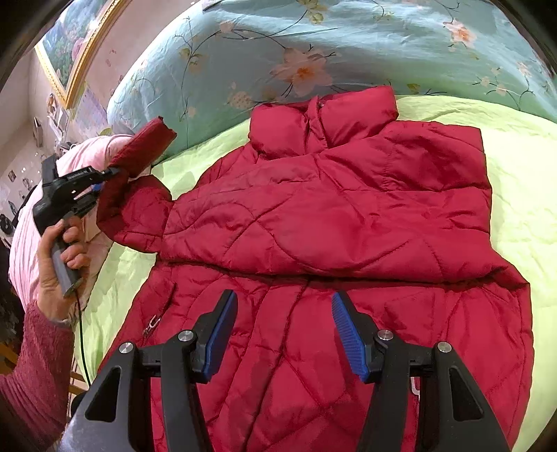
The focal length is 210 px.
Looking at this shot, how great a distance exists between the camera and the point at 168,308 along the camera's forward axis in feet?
0.776

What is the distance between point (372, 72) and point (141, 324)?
0.541 metres

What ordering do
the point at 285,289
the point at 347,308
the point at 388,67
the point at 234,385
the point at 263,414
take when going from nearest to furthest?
the point at 347,308
the point at 263,414
the point at 234,385
the point at 285,289
the point at 388,67

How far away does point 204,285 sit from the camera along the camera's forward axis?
0.771ft

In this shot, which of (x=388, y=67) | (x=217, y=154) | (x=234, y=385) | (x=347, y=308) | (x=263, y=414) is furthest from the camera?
(x=217, y=154)

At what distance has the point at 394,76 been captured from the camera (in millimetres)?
251

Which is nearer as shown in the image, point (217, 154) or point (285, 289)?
point (285, 289)

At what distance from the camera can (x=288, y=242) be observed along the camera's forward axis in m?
0.191

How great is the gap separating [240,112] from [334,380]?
1.607 ft

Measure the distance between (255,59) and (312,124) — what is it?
0.598ft

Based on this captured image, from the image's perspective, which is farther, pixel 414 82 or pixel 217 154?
pixel 217 154

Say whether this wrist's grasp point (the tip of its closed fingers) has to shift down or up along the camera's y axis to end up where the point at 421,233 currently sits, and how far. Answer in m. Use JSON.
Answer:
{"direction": "up", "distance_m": 0.040}

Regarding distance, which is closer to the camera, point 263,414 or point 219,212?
point 263,414

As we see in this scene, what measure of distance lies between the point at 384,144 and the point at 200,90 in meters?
0.411

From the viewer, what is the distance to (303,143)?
0.307m

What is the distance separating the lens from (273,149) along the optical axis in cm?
32.1

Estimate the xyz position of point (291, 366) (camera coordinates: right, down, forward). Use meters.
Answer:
(0.007, 0.102, 0.147)

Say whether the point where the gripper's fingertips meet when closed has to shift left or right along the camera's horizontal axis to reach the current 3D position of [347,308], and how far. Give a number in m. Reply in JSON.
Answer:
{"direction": "right", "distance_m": 0.030}

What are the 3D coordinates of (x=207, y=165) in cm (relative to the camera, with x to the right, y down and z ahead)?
(-17.2, -16.6, 45.4)

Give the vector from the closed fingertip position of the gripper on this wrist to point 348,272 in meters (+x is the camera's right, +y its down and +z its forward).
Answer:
(0.050, -0.009, 0.031)

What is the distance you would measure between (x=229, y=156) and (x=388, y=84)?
32.8cm

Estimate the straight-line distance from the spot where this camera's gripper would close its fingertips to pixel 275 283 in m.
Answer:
0.080

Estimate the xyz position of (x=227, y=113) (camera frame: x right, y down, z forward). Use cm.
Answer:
(-12.5, -28.1, 41.7)

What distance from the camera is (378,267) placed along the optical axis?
0.483ft

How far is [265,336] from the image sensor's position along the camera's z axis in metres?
0.173

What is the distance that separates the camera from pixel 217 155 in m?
0.454

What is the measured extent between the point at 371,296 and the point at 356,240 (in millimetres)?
47
